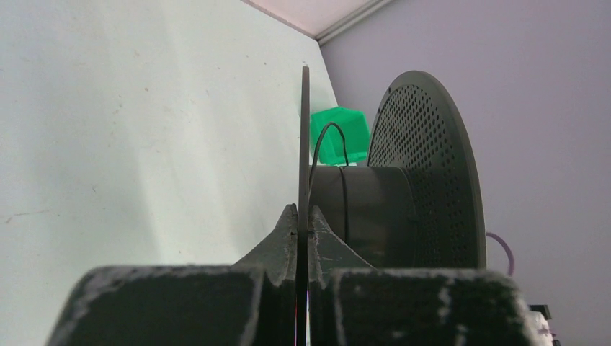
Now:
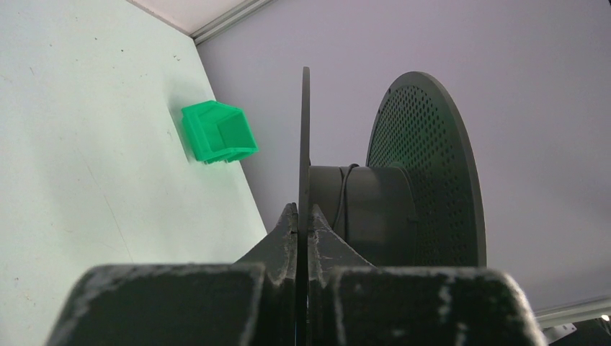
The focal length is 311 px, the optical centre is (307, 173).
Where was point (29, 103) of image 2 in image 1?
[206, 122]
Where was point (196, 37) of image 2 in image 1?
[320, 39]
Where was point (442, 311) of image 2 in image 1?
on the gripper
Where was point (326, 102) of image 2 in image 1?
hidden
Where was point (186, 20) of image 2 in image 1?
[311, 23]
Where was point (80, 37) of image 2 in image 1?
[236, 57]
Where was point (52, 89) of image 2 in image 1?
[220, 108]
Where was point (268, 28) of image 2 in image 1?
[392, 26]
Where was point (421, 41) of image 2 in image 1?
[584, 32]
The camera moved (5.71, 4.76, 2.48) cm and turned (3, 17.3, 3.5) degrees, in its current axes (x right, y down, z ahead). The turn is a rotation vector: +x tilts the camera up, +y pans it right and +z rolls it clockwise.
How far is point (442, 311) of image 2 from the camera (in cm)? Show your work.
Match in image 1: it moves with the camera, so can't triangulate
Estimated depth ~ 3.1 cm
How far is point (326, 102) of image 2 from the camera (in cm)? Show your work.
Match in image 1: hidden, so can't triangulate
Estimated depth ~ 85.1 cm
